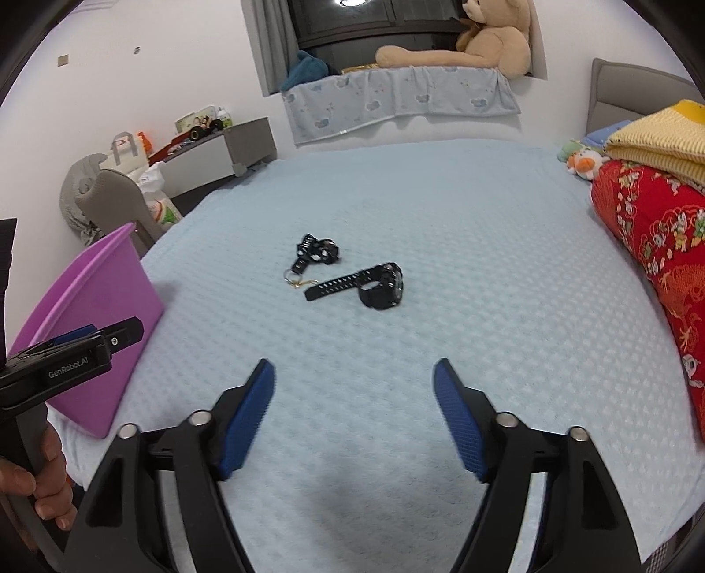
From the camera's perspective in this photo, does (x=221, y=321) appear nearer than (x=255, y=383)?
No

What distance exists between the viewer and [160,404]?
0.923 feet

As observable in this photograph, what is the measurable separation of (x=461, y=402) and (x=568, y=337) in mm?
289

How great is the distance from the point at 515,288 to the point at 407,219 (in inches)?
10.43

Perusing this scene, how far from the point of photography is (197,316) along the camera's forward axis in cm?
41.1

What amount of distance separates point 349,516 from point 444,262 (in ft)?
1.187

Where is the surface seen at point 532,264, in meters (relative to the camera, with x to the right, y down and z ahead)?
(0.287, -0.060, 0.365)

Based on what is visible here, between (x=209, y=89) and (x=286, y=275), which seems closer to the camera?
(x=286, y=275)

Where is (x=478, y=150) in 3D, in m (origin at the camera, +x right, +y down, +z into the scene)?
(0.499, -0.603, 0.882)

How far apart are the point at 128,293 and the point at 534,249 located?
707 mm

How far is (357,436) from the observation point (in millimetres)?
233

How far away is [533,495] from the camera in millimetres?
149

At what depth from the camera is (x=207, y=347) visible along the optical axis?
0.352 m

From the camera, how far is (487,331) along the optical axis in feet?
0.962

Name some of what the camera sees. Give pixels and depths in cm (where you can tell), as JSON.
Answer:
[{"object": "black patterned strap", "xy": [317, 252], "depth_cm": 44.2}, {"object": "black wristwatch", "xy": [380, 287], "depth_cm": 33.3}, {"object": "dark window", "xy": [396, 22]}]

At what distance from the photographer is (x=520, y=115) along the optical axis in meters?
0.932

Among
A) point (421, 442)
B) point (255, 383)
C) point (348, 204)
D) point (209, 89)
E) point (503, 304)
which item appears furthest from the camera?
point (209, 89)

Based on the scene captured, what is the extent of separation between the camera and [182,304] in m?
0.446
